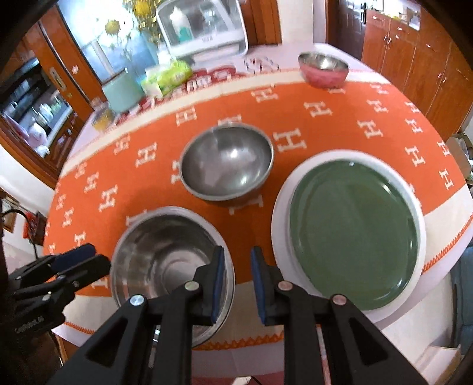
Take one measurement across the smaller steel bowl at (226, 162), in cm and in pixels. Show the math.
True span ≈ 10.9 cm
Opposite edges: (184, 185), (269, 139)
Span in pixels = √((269 − 184)² + (185 − 139)²) = 97 px
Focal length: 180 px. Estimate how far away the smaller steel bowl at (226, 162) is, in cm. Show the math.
Distance from the camera = focal length × true span / span in pixels = 180 × 10.9 / 97 = 20.2 cm
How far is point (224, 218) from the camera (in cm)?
22.4
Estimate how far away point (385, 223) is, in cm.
16.1
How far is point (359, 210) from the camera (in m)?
0.173
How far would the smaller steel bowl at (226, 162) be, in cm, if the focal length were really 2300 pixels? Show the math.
Distance from the camera = focal length × true span / span in pixels = 2300 × 10.9 / 97 = 258.5 cm
